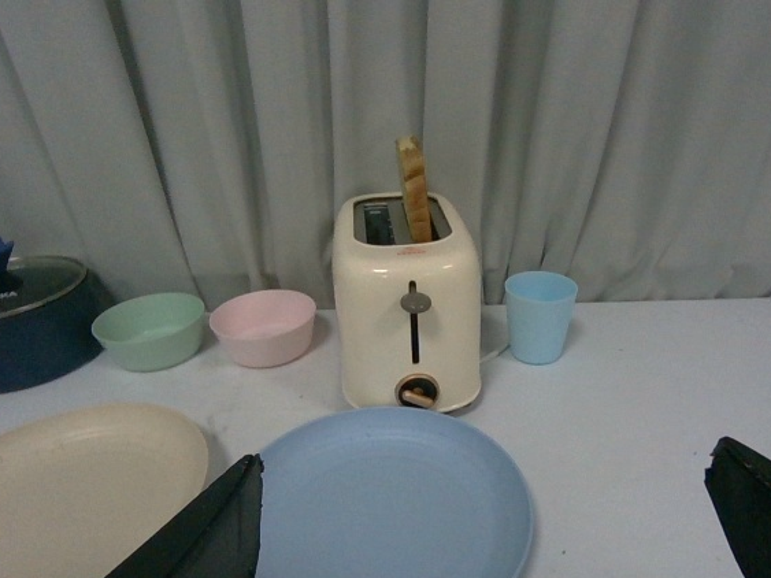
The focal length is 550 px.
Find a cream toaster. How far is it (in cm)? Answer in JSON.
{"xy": [407, 295], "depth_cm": 43.8}
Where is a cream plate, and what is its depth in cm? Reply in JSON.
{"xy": [78, 485], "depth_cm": 44.3}
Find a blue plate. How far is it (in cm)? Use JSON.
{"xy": [397, 528], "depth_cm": 40.3}
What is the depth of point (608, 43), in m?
0.520
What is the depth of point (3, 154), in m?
0.569
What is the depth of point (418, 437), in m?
0.482
